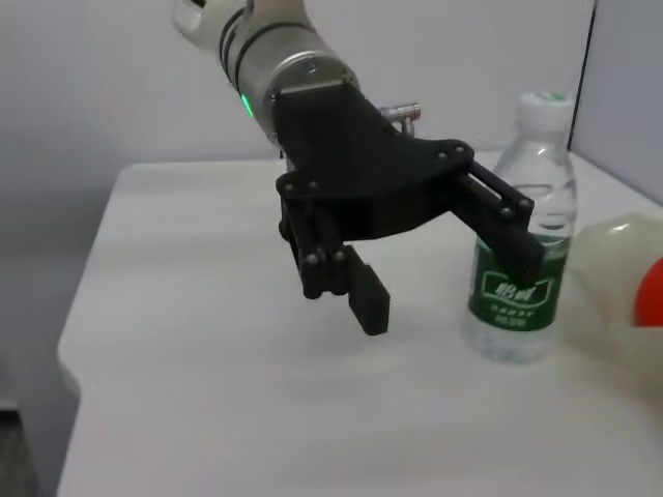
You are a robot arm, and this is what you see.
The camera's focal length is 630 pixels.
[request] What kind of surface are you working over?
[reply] A smooth white tabletop.
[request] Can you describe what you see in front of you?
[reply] A black two-fingered gripper on a silver robot arm hangs over a white table, with its jaws open. To the right stands a clear bottle with a green label, and beside it is a pale, rounded object with something red at the edge of the view. The background is plain and greyish.
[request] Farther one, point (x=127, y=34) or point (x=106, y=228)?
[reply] Point (x=127, y=34) sits farther back.
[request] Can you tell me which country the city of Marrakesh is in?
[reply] Marrakesh is in Morocco.
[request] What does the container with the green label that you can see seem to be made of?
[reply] It seems to be made of clear plastic.
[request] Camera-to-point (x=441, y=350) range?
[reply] Point (x=441, y=350) sits about 44.7 cm away.
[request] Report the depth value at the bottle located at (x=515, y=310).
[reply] Looks like 41.3 cm.
